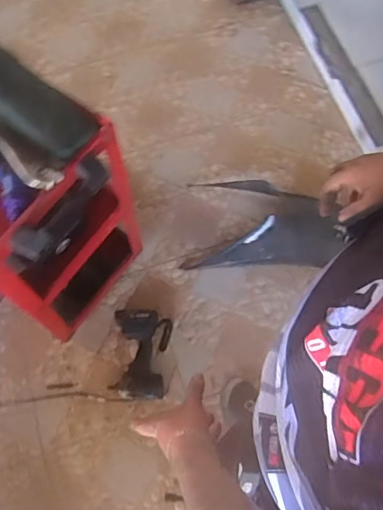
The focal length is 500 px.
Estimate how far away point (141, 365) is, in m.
1.359
